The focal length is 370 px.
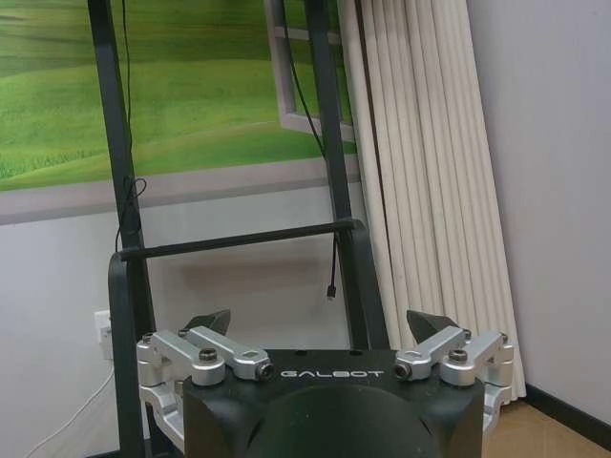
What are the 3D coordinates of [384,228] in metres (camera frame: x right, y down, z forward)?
(0.220, -0.013, 0.989)

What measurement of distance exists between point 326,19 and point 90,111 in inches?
25.97

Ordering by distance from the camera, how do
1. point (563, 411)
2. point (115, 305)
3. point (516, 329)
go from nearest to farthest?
point (115, 305)
point (563, 411)
point (516, 329)

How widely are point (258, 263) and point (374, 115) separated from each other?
513 mm

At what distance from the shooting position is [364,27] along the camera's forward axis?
981mm

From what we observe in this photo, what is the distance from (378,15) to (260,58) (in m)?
0.340

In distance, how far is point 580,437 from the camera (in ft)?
2.954

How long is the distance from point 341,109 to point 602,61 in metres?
0.598

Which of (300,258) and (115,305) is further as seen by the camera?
(300,258)

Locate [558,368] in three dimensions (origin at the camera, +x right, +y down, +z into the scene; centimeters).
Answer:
(66.3, 34.8, 95.0)

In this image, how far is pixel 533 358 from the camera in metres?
1.029

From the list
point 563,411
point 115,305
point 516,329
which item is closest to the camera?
point 115,305

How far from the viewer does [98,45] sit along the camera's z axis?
0.864m

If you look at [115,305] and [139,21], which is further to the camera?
[139,21]

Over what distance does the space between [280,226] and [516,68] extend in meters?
0.741

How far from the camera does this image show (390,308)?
985mm

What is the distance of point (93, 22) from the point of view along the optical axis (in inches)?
33.78

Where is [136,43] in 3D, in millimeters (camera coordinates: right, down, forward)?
(-443, -512, 993)

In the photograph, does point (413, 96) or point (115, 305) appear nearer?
point (115, 305)

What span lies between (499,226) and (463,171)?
187 millimetres

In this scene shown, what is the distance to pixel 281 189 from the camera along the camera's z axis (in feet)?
3.516

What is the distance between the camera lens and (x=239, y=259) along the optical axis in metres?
1.052

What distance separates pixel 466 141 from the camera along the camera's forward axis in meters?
1.015
